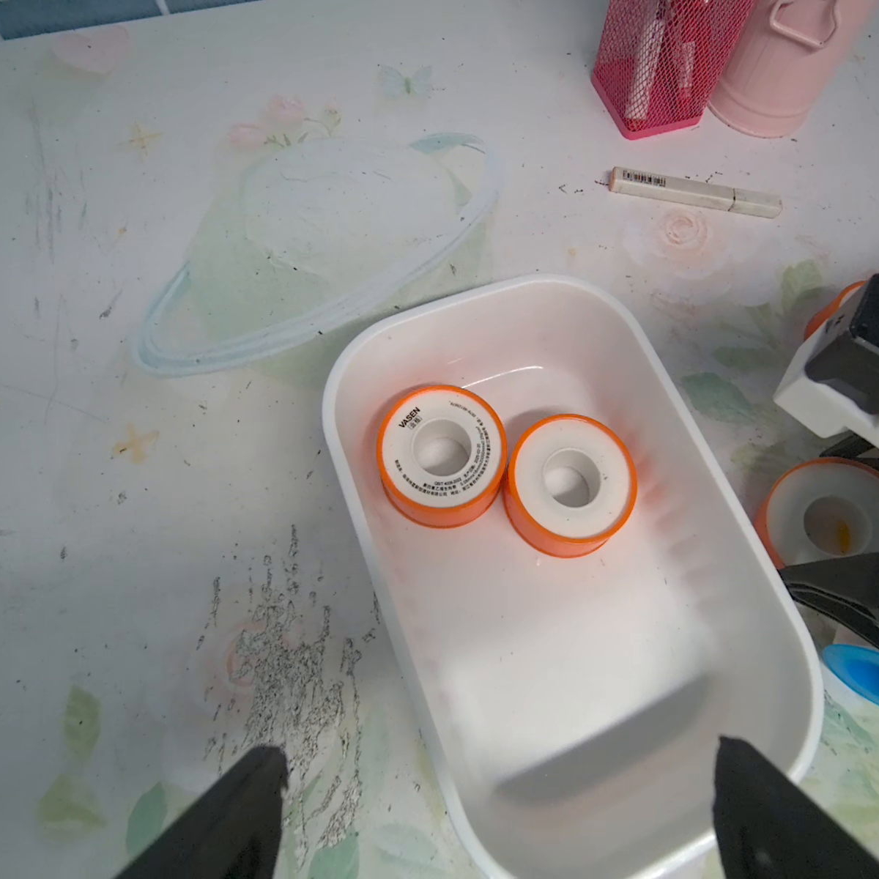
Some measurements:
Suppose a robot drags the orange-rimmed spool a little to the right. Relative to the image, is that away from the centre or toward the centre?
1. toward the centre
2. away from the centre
2

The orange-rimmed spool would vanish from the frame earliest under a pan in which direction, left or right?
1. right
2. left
2

